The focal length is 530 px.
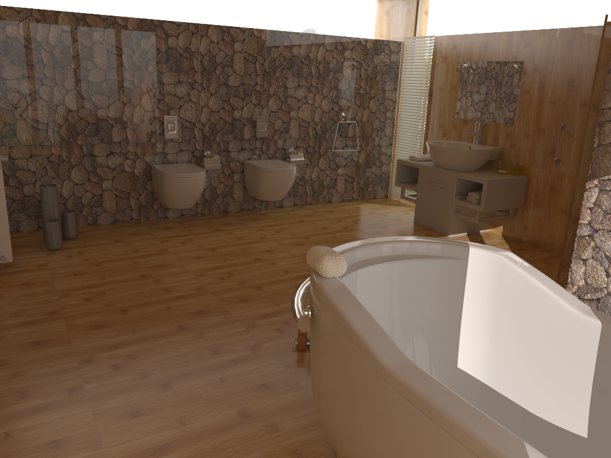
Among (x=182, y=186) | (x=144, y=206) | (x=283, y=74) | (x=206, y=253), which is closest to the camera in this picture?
(x=206, y=253)

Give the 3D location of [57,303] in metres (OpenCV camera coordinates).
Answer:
(-1.42, 0.43, 3.04)

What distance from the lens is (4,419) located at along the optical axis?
79.6 inches

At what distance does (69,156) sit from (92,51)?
0.86 meters

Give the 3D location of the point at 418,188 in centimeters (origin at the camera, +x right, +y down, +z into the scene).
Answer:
(106, -38, 497)

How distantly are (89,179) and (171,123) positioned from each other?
842mm

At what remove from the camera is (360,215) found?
5282mm

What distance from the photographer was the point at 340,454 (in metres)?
1.70

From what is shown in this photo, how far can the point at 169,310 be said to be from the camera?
3.00 meters

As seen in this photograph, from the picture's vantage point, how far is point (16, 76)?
3.98 m

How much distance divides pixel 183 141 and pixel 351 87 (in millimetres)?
1861

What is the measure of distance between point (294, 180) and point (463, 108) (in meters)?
1.75

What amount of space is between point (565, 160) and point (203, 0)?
316 cm

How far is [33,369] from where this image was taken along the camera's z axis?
2.37 m

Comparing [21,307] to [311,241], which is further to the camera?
[311,241]

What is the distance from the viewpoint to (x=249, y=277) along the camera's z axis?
355 cm

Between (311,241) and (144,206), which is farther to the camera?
(144,206)

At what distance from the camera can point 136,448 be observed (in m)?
1.90

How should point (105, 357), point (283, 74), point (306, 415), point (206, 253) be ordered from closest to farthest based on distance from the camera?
point (306, 415)
point (105, 357)
point (206, 253)
point (283, 74)

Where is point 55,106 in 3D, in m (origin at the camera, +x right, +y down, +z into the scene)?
(-1.96, -0.96, 4.16)

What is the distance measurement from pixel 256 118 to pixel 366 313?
378cm

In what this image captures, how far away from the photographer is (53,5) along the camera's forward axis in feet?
13.1

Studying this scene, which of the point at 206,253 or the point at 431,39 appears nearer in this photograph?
the point at 206,253
